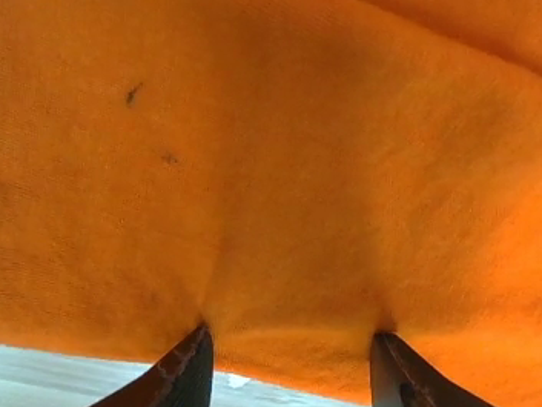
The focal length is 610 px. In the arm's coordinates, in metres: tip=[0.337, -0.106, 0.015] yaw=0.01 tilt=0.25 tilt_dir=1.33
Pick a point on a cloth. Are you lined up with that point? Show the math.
Cloth: pixel (489, 129)
Going straight down, the gripper lands at: (294, 331)
Error right in the picture ~ 0.044 m
Error up in the picture ~ 0.051 m
Picture right, in the arm's axes = (cos(yaw), sin(yaw)) = (cos(0.01), sin(0.01)) = (1.000, 0.010)
Picture up, in the arm's axes = (-sin(yaw), cos(yaw)) = (-0.010, 1.000)
Move = error right * picture right + error up * picture up = 0.044 * (1.000, 0.010) + 0.051 * (-0.010, 1.000) = (0.043, 0.051) m
Goal = tip + move = (0.337, -0.106) + (0.043, 0.051) = (0.380, -0.055) m
Length of the move = sqrt(0.043**2 + 0.051**2) = 0.067 m
Lined up (within 0.02 m)? 0.067 >= 0.02, so no
